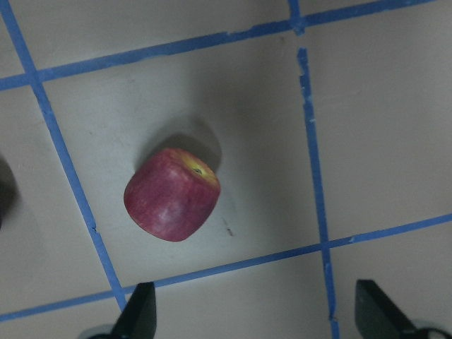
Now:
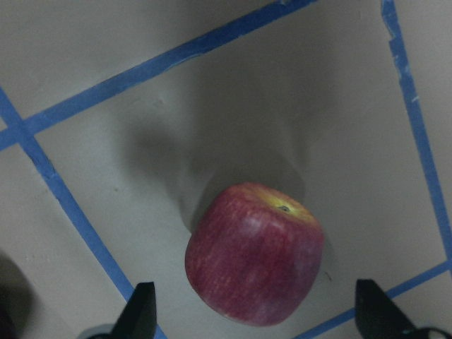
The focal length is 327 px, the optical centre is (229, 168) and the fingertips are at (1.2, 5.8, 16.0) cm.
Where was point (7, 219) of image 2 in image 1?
[11, 135]
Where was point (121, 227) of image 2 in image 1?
[89, 159]
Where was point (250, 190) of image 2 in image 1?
[177, 153]
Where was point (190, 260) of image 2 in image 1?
[127, 188]
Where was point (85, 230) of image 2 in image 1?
[63, 156]
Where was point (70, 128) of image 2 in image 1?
[68, 84]
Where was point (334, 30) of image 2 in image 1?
[261, 59]
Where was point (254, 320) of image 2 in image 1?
[157, 231]
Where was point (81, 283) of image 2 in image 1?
[52, 192]
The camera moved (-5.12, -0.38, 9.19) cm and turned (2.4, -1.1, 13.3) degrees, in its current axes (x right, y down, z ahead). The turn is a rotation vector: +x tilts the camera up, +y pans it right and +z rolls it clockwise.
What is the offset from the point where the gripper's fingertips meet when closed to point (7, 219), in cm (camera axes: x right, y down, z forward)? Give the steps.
Same point in image 1: (11, 135)
Lens distortion: small
Corrected for the turn = (11, 135) rotated by (-2.4, 1.1, -13.3) degrees = (20, 199)
Parallax in y = 199 - 219 = -20 px
Pixels from centre = 199 - 168 = 31 px
Depth = (focal length · move down - pixels from centre · move ahead) / parallax = (327 · (-0.38) - 31 · 9.19) / (-20) = (-124.26 - 284.89) / (-20) = -409.15 / (-20) = 20.5 cm
Right of the camera = (x - centre x) · depth / focal length = (7 - 229) · 20.5 / 327 = -13.9 cm
Down from the camera = (y - centre y) · depth / focal length = (219 - 168) · 20.5 / 327 = 3.2 cm
Offset = (right, down, depth) - fingertips = (-13.9, 3.2, 20.5) - (1.2, 5.8, 16.0) = (-15.1, -2.6, 4.5) cm
If I closed now, would that point be between the fingertips? no
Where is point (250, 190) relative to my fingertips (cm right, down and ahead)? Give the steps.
Same point in image 1: (177, 153)
Lens distortion: small
Corrected for the turn = (177, 153) rotated by (-2.4, 1.1, -13.3) degrees = (183, 178)
Parallax in x = 183 - 250 = -67 px
Pixels from centre = 183 - 229 = -46 px
Depth = (focal length · move right - pixels from centre · move ahead) / parallax = (327 · (-5.12) - (-46) · 9.19) / (-67) = (-1674.24 - (-422.74)) / (-67) = -1251.5 / (-67) = 18.7 cm
Right of the camera = (x - centre x) · depth / focal length = (250 - 229) · 18.7 / 327 = 1.2 cm
Down from the camera = (y - centre y) · depth / focal length = (190 - 168) · 18.7 / 327 = 1.3 cm
Offset = (right, down, depth) - fingertips = (1.2, 1.3, 18.7) - (1.2, 5.8, 16.0) = (0.0, -4.5, 2.7) cm
If I closed now, would that point be between the fingertips? no
